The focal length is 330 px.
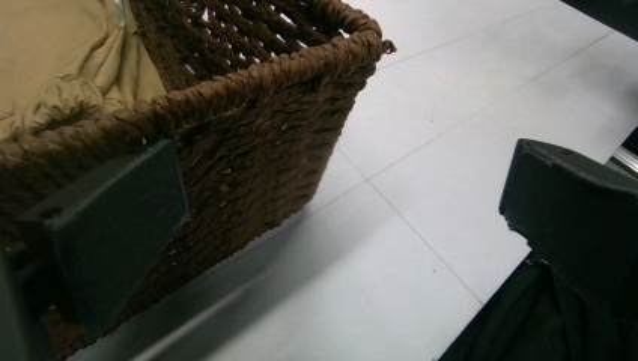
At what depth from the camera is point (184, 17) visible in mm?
227

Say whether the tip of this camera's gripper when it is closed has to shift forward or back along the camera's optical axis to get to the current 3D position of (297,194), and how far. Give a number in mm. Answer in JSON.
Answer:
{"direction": "forward", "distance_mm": 77}

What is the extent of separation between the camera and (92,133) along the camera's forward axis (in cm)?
7.1

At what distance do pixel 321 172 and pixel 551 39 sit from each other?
0.45m

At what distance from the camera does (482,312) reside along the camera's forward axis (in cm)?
19.7

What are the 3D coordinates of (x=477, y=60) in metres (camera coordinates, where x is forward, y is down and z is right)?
(0.368, -0.136, 0.180)

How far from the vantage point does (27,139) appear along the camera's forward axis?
0.07 meters

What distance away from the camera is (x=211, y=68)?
0.23 meters

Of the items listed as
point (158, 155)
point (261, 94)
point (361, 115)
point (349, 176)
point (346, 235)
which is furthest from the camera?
point (361, 115)

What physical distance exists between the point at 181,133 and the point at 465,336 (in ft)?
0.61

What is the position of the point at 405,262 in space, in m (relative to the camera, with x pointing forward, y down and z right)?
(0.204, 0.051, 0.054)

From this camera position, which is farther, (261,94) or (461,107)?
(461,107)

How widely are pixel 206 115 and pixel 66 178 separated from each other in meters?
0.03

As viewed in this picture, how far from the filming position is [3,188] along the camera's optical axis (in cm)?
6.6

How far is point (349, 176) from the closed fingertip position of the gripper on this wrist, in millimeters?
128

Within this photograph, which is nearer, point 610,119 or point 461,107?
point 461,107

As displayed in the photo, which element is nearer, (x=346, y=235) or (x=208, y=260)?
(x=208, y=260)

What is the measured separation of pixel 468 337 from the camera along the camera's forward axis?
0.19m

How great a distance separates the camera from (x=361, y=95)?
29.0 centimetres

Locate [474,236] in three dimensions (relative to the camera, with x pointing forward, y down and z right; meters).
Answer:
(0.226, 0.039, 0.108)

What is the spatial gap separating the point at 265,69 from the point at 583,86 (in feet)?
1.47

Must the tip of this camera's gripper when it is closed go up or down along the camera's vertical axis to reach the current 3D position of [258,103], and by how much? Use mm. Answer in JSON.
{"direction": "up", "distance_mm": 18}

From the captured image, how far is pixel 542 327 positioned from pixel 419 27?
0.33m

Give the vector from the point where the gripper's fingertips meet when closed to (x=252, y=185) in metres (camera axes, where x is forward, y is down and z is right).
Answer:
(0.035, 0.007, -0.034)

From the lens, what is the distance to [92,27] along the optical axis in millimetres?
233

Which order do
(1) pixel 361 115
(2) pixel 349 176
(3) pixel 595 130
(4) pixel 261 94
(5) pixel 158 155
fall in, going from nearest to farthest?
(5) pixel 158 155, (4) pixel 261 94, (2) pixel 349 176, (1) pixel 361 115, (3) pixel 595 130

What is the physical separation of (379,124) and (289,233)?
129 millimetres
